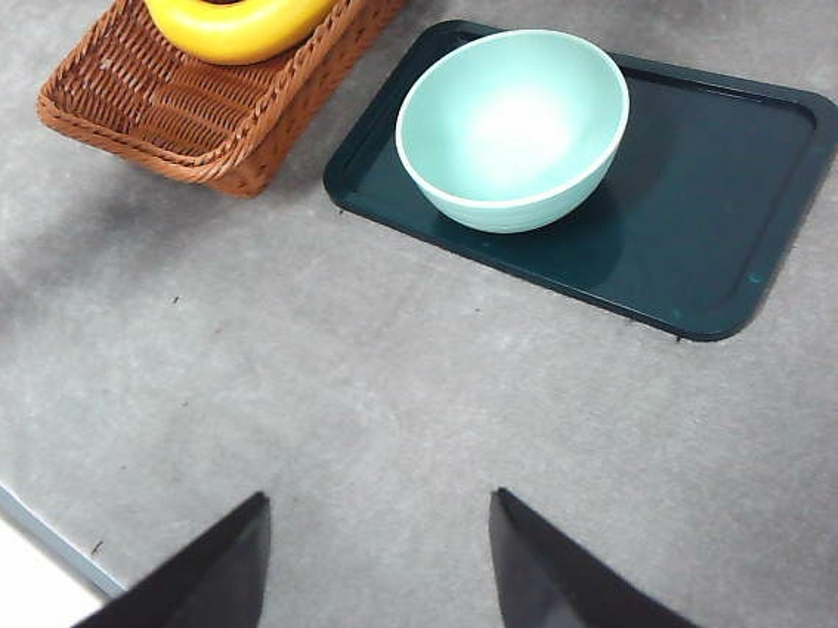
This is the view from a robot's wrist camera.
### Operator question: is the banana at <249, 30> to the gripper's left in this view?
Yep

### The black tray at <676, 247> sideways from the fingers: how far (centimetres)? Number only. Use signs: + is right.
+15.8

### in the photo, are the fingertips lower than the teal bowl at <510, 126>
Yep

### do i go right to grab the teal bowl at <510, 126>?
Yep

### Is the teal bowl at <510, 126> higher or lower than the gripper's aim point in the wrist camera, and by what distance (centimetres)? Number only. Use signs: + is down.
-5.4

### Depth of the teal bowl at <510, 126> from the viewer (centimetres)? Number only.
40.2

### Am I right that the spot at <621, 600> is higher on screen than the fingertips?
Nope

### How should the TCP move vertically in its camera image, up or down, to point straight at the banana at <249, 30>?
up

